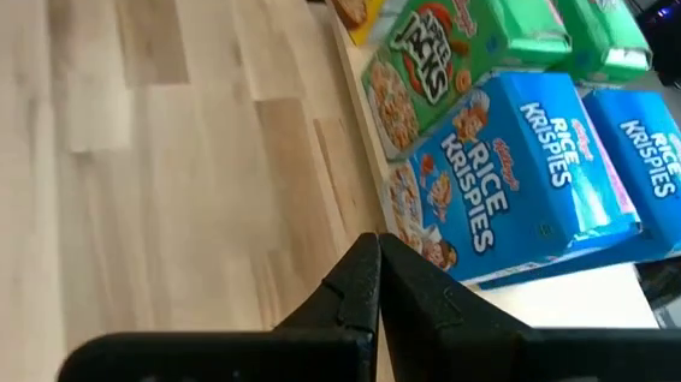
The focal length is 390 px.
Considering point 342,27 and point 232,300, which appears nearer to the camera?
point 232,300

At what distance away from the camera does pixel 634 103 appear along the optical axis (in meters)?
0.17

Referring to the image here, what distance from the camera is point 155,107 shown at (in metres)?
0.28

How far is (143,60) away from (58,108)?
67mm

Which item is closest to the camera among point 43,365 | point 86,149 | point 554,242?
point 554,242

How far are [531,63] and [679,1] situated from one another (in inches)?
114.06

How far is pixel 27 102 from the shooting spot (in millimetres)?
251

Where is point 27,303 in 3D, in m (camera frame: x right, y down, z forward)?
(-0.170, 0.061, 0.212)

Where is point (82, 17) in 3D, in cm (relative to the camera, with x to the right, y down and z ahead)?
(-19.3, -13.0, 28.7)

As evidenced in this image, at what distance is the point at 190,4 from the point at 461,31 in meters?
0.24

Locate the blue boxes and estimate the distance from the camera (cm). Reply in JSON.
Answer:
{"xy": [517, 181], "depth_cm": 15.3}

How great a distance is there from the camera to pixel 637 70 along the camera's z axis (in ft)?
0.65

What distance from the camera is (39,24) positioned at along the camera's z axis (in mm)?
275

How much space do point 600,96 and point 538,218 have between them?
67 mm

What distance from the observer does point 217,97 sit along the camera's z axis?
0.30 m

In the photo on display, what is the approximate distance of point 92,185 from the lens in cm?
24.5

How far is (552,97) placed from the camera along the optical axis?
15.4 cm

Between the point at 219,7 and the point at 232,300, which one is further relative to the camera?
the point at 219,7
